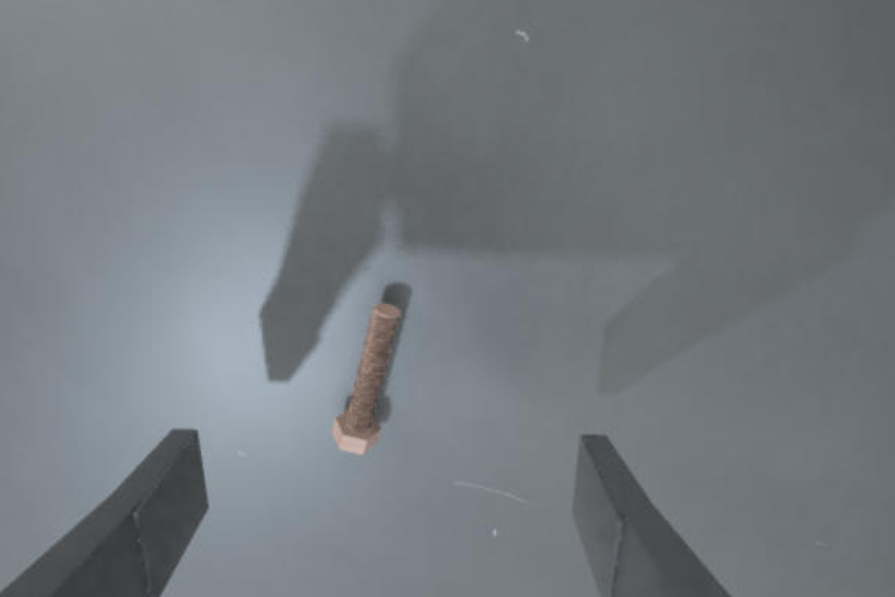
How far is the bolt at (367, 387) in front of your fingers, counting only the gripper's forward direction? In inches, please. 0.8
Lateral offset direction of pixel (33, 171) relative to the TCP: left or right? left
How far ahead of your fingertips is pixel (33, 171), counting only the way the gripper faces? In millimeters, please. 30
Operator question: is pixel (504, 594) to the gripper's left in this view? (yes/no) no
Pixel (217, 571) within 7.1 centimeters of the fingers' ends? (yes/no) no
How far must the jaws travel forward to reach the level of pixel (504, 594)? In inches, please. 1.3
